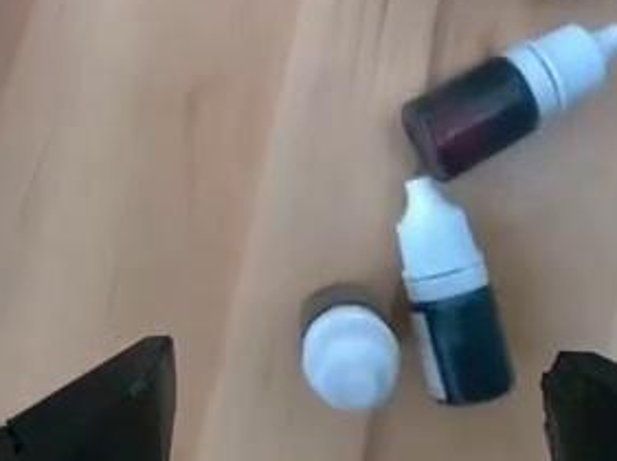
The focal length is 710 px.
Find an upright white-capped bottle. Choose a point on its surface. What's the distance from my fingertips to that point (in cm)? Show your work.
Where the fingertips would meet: at (368, 373), depth ≈ 11.0 cm
Upright white-capped bottle: at (350, 352), depth ≈ 13.4 cm
Ahead = object depth - fingertip depth = 13.4 - 11.0 = 2.4 cm
Right of the fingertips ≈ -0.1 cm
Down from the fingertips ≈ 0.0 cm
Straight-line distance = sqrt(ahead^2 + right^2 + down^2) = sqrt(2.4^2 + (-0.1)^2 + 0.0^2) = 2.4 cm
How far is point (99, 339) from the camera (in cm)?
16.3
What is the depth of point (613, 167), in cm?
16.1
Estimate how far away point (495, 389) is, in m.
0.150
